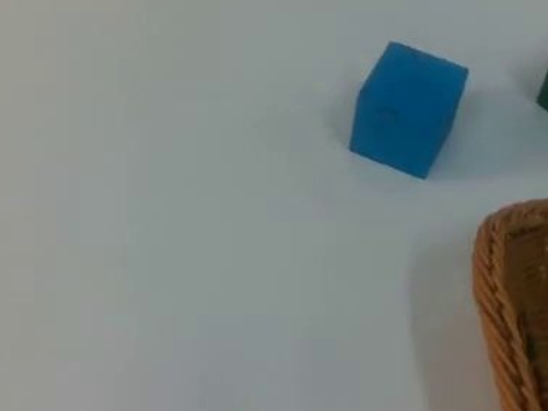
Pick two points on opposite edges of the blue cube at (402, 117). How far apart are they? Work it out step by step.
Actual size ≈ 6.6 cm
Edges: (385, 163), (426, 54)
Size in the image = √((426 − 385)² + (163 − 54)²) = 116 px
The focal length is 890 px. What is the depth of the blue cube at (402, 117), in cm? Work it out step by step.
Distance from the camera = focal length × actual size / size in the image = 890 × 6.6 / 116 = 50.6 cm
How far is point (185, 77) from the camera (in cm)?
56.7
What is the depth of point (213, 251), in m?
0.49
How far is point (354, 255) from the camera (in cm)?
49.5
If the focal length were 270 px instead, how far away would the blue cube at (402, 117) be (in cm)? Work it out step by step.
Distance from the camera = focal length × actual size / size in the image = 270 × 6.6 / 116 = 15.4 cm
